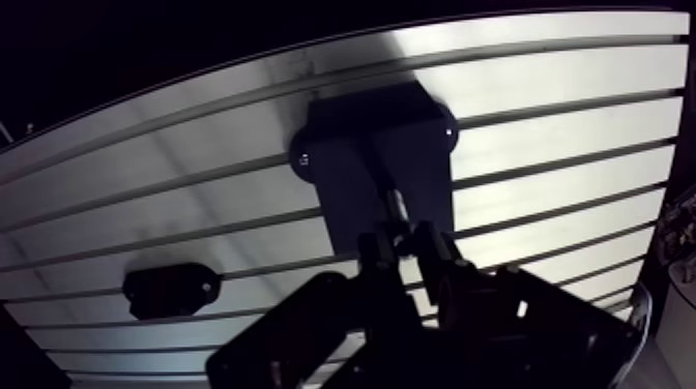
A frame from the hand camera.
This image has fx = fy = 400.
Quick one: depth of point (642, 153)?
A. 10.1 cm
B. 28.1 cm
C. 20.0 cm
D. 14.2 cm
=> B
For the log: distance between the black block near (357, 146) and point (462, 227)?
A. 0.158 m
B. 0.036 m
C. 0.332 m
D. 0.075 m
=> A
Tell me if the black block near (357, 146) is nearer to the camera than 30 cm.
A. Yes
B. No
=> A
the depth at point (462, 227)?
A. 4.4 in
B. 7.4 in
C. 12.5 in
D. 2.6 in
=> C
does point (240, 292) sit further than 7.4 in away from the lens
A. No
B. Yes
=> B
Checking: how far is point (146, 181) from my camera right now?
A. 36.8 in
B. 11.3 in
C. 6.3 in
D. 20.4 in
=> B
